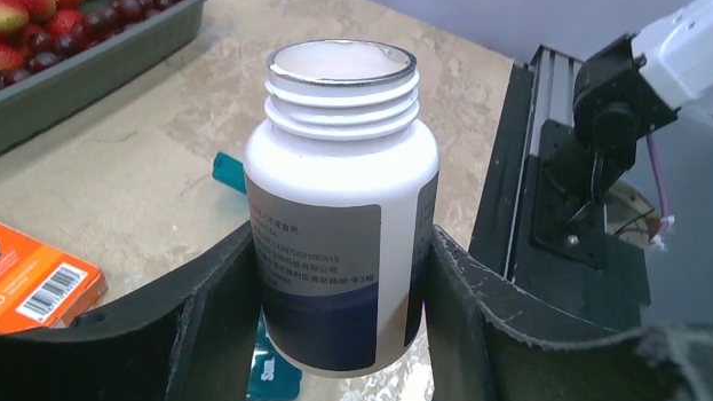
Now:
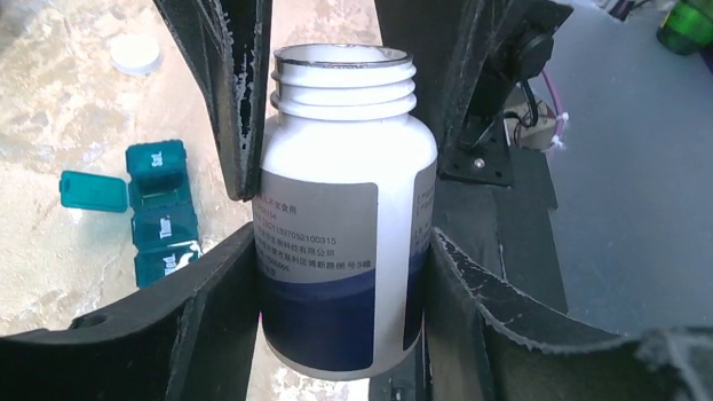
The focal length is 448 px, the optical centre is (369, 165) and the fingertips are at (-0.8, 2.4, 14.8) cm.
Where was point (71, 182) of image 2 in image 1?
[222, 162]
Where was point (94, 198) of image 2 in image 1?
[235, 178]
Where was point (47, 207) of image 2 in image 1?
[194, 181]
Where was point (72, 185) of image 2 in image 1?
[223, 164]
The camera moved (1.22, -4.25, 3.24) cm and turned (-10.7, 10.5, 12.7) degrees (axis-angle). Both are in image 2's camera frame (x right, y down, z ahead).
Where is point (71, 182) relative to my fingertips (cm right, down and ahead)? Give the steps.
Same point in image 1: (222, 162)
Lens distortion: small
With the camera's turn undone = (222, 162) rotated by (10.7, -10.5, -12.7) degrees = (116, 120)
Shift in y = 120 - 182 = -62 px
Pixels from centre = 120 - 165 = -45 px
Depth = (focal length · move down - pixels from centre · move ahead) / shift = (448 · (-4.25) - (-45) · 3.24) / (-62) = (-1904 - (-145.8)) / (-62) = -1758.2 / (-62) = 28.4 cm
Right of the camera ≈ -19.1 cm
Down from the camera ≈ 1.1 cm
Offset = (right, down, depth) - fingertips = (-19.1, 1.1, 28.4) - (-0.8, 2.4, 14.8) = (-18.3, -1.3, 13.6) cm
If I closed now, would that point be between the fingertips? no
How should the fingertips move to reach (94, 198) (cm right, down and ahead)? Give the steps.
Same point in image 1: (235, 178)
Lens distortion: small
With the camera's turn undone = (235, 178) rotated by (10.7, -10.5, -12.7) degrees = (136, 133)
Shift in y = 133 - 198 = -65 px
Pixels from centre = 133 - 165 = -32 px
Depth = (focal length · move down - pixels from centre · move ahead) / shift = (448 · (-4.25) - (-32) · 3.24) / (-65) = (-1904 - (-103.68)) / (-65) = -1800.32 / (-65) = 27.7 cm
Right of the camera ≈ -17.2 cm
Down from the camera ≈ 2.1 cm
Offset = (right, down, depth) - fingertips = (-17.2, 2.1, 27.7) - (-0.8, 2.4, 14.8) = (-16.4, -0.3, 12.9) cm
If I closed now, would that point be between the fingertips? no
